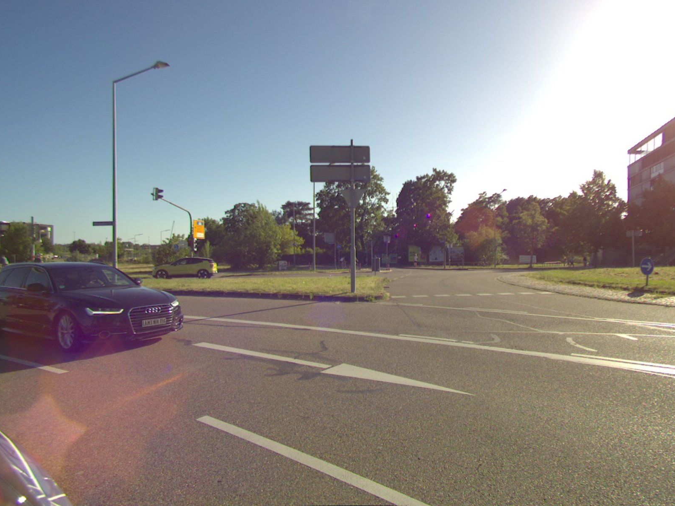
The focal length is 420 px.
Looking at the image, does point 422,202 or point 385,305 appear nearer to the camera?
point 385,305

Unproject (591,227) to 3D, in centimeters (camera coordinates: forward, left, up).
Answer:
(5412, -3361, 327)

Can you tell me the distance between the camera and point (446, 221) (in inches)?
2786

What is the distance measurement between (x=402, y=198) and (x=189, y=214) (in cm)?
4359

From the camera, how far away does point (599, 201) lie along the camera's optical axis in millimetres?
55533

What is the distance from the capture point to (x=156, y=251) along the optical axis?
137 feet

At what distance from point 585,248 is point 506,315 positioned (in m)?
55.1

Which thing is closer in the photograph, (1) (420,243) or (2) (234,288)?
(2) (234,288)

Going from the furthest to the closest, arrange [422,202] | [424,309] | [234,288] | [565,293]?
1. [422,202]
2. [234,288]
3. [565,293]
4. [424,309]

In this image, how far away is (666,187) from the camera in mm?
55066

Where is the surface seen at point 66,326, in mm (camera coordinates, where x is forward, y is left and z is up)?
(7255, 4516, -1193)

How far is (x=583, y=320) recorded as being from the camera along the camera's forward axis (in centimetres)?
834

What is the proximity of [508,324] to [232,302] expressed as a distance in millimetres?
8776

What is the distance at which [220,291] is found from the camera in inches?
610

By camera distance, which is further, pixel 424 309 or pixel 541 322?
pixel 424 309

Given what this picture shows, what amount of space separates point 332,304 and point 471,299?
422cm

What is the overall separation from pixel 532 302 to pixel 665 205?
57414 millimetres

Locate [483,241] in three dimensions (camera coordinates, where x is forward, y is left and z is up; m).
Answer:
(73.96, -26.07, 1.97)

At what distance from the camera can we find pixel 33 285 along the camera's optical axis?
26.6ft

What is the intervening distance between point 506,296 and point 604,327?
19.5ft

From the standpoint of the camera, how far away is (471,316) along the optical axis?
9.32 meters

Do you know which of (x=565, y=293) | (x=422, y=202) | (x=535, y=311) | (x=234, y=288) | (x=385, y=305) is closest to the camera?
(x=535, y=311)

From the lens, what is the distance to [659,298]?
35.5 ft
